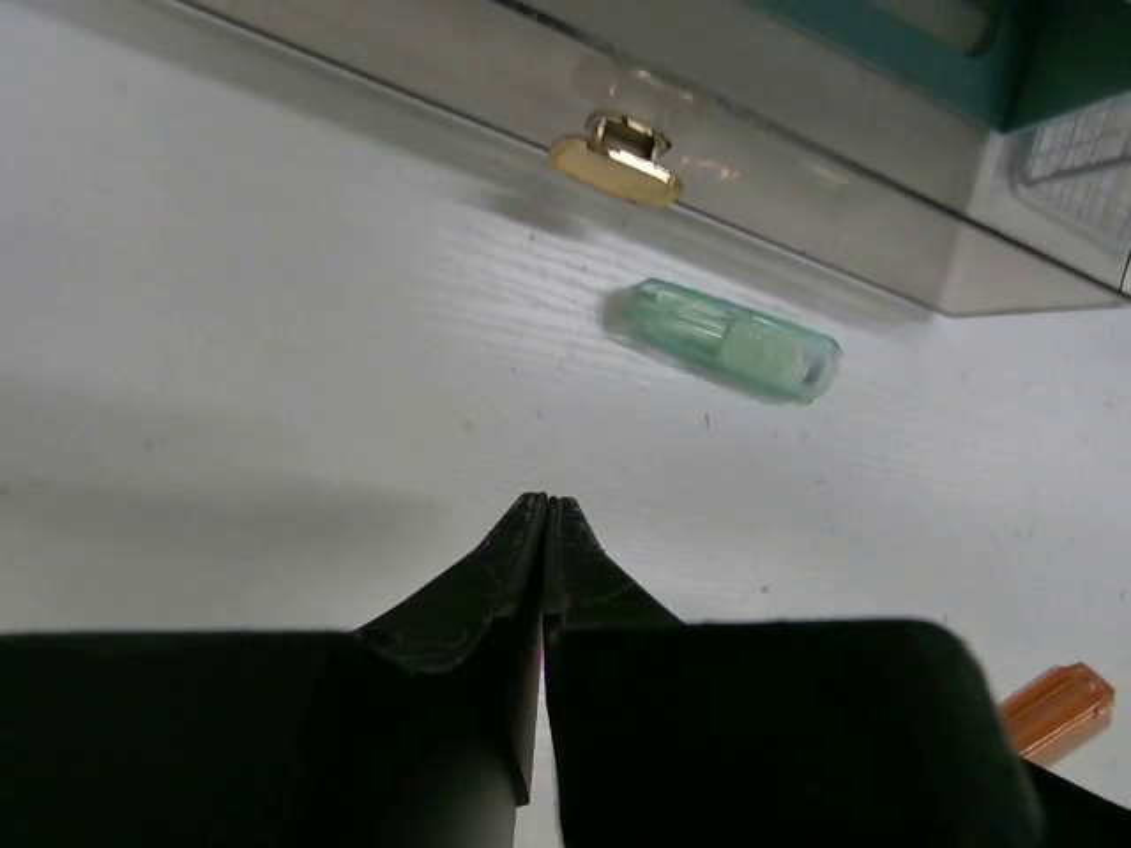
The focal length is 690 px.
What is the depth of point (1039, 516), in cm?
31.0
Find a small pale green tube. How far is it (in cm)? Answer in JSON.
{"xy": [767, 354], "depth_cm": 26.5}
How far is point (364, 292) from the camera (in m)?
0.223
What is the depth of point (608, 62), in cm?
23.7
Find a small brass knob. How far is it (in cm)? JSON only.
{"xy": [614, 158], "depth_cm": 18.6}
